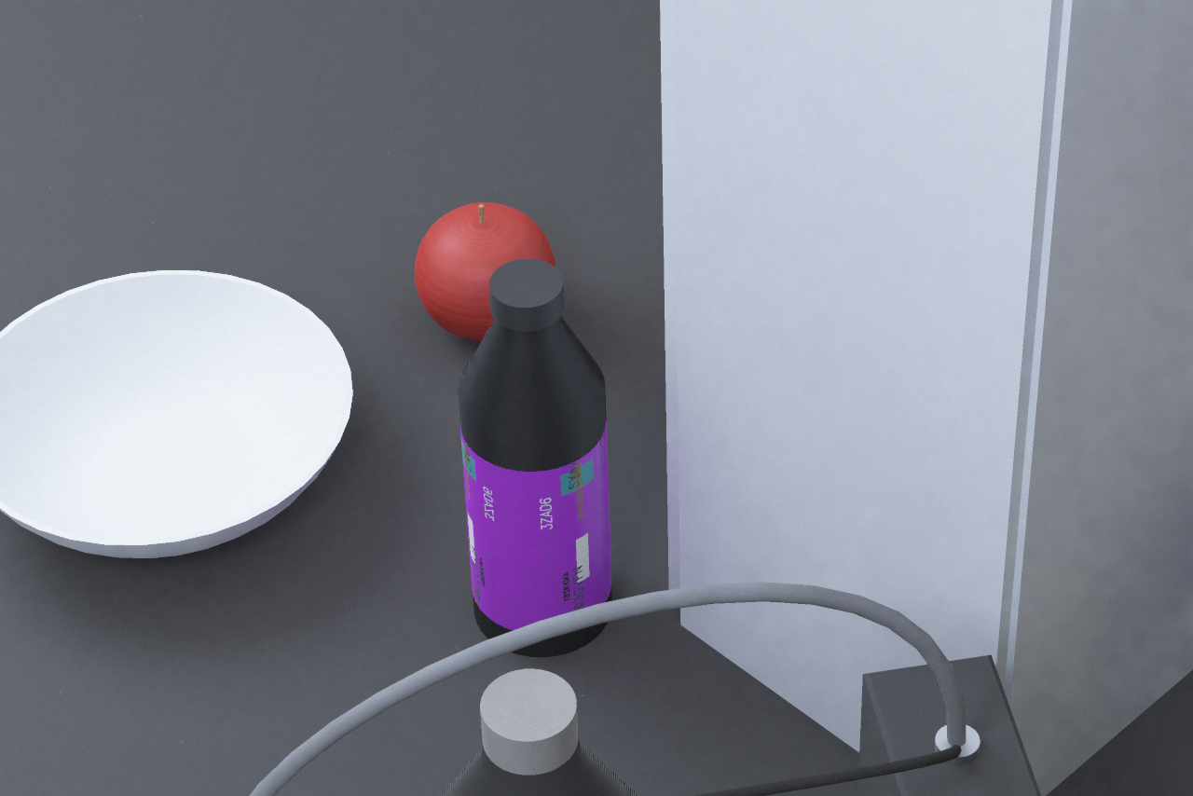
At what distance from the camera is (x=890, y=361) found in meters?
1.278

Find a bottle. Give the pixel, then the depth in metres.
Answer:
(535, 463), 1.403 metres

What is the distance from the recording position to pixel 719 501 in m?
1.420

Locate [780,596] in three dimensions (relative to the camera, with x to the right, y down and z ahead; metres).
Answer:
(0.065, 0.070, 1.198)

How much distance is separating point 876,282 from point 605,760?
0.938ft

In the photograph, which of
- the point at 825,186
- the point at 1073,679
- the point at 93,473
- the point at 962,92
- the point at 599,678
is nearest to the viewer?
the point at 962,92

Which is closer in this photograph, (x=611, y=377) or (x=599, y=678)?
(x=599, y=678)

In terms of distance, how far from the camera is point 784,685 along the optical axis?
1.458 meters

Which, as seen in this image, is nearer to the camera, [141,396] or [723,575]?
[723,575]

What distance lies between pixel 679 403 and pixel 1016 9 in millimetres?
326

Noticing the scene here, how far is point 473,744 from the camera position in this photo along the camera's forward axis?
1.449 metres

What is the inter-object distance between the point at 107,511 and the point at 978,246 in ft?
1.675

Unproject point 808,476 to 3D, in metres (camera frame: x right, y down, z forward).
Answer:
(0.085, 0.032, 1.360)

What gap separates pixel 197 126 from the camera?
176.0 cm

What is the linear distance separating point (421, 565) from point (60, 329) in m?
0.216

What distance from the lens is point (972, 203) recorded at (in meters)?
1.193

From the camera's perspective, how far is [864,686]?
51.17 inches

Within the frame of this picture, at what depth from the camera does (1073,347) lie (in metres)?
1.235
